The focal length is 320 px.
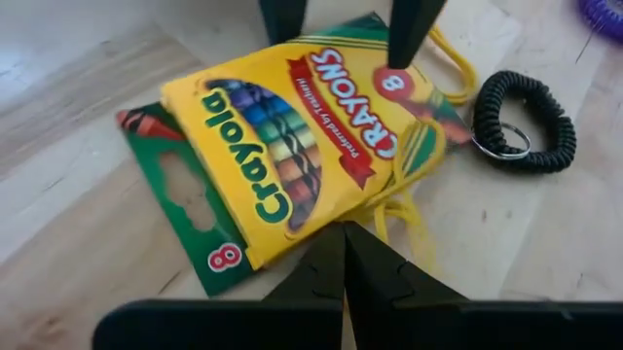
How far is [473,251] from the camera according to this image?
10.5cm

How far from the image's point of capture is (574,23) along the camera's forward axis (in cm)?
15.2

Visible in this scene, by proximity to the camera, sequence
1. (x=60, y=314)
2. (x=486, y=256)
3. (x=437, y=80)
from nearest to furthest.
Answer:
(x=60, y=314) → (x=486, y=256) → (x=437, y=80)

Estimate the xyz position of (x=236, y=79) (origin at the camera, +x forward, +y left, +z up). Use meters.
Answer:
(0.106, 0.026, 0.033)

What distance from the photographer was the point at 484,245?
4.18 inches

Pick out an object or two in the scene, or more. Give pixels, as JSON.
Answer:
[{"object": "black coiled loop band", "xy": [515, 122]}]

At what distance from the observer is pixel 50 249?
8.8 centimetres

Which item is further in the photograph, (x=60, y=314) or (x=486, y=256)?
(x=486, y=256)

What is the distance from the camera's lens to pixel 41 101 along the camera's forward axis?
0.335 feet

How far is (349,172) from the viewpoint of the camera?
3.95 inches

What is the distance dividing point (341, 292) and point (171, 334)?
3.4cm

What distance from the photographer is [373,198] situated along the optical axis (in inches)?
3.94

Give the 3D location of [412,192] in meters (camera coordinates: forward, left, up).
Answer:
(0.108, -0.034, -0.005)

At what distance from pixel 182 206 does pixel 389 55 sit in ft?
0.283

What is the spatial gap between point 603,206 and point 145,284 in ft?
0.528

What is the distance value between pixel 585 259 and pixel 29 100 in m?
0.196

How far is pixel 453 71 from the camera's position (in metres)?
0.132
